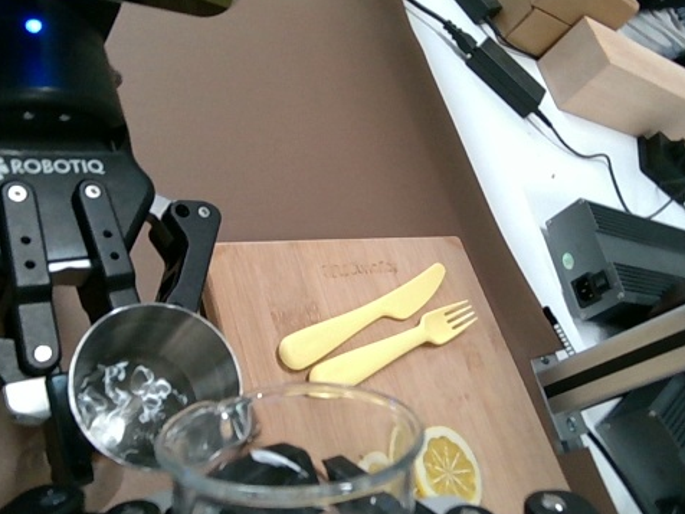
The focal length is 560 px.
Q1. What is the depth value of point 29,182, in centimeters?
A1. 20.3 centimeters, roughly.

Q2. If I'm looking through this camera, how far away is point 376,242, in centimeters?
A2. That's 43.8 centimeters.

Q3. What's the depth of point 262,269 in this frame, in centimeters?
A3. Looks like 36.8 centimeters.

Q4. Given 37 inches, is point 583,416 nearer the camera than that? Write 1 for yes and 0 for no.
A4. 1

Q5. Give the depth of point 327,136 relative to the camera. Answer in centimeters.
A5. The depth is 49.7 centimeters.

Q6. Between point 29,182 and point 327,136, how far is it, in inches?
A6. Just about 12.6 inches.

